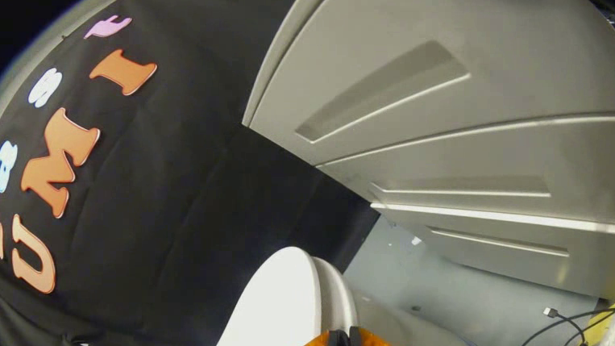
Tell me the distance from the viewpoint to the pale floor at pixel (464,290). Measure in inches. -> I'd say 20.3 inches.
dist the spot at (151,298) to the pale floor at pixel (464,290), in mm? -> Approximately 1146 millimetres.
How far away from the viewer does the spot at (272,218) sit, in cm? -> The camera is 101.3 centimetres from the spot at (272,218).
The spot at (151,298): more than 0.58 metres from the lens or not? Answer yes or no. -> yes
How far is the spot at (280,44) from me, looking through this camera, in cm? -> Roughly 16.5 centimetres.
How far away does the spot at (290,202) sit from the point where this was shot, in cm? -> The spot at (290,202) sits about 103.3 centimetres away.
